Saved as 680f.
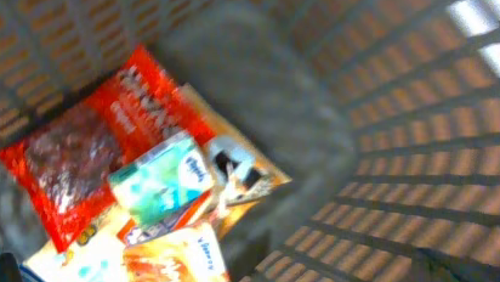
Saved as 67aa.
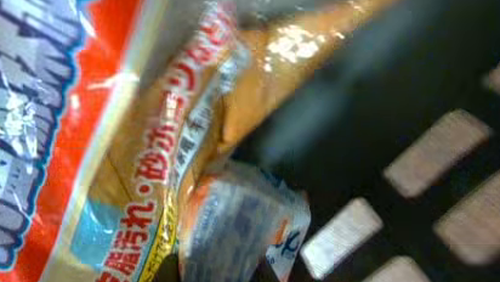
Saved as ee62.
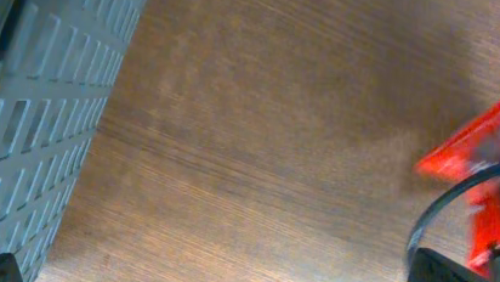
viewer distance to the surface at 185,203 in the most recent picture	375mm
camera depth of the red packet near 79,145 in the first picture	333mm
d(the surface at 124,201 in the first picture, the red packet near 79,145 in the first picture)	70mm
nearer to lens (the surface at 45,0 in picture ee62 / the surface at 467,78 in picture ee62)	The surface at 45,0 in picture ee62
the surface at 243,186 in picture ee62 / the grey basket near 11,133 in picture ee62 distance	247mm
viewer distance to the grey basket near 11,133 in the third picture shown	153mm
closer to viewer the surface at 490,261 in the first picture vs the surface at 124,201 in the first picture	The surface at 490,261 in the first picture
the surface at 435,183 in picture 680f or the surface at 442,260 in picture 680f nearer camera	The surface at 442,260 in picture 680f
